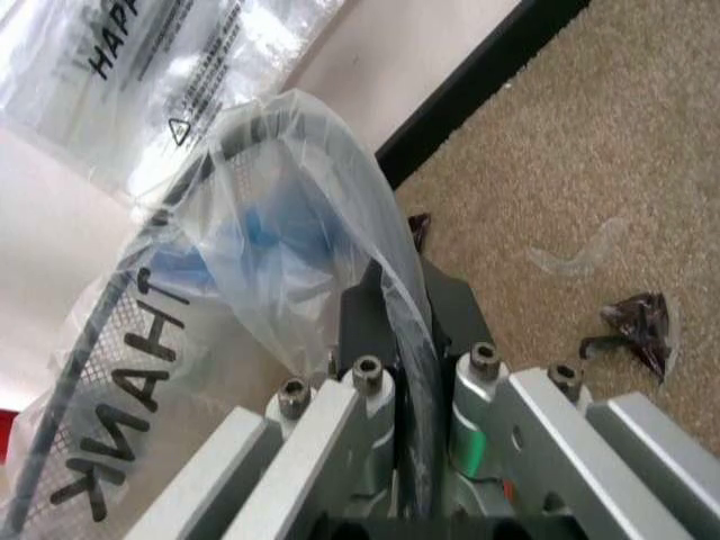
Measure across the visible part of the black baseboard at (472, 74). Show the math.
Physical size: about 4.7 cm
Opposite edges: (462, 64), (492, 95)
Size in the image = sqrt((492 - 462)^2 + (95 - 64)^2) = 43 px
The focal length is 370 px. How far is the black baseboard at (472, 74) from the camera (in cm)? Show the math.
Distance = focal length * physical size / size in the image = 370 * 4.7 / 43 = 40.4 cm
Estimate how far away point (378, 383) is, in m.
0.09
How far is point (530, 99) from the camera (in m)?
0.38
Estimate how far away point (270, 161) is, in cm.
14.4
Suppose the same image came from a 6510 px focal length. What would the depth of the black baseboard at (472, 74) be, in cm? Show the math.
Distance = focal length * physical size / size in the image = 6510 * 4.7 / 43 = 711.6 cm
